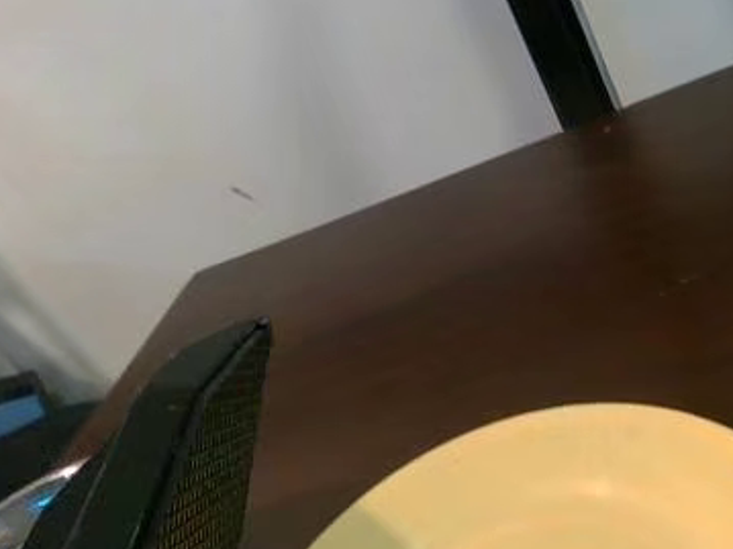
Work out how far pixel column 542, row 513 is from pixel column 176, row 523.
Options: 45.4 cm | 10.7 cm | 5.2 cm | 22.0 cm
22.0 cm
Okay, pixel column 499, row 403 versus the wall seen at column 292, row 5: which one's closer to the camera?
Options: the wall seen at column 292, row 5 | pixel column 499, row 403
pixel column 499, row 403
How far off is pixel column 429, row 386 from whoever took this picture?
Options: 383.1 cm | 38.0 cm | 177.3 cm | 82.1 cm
38.0 cm
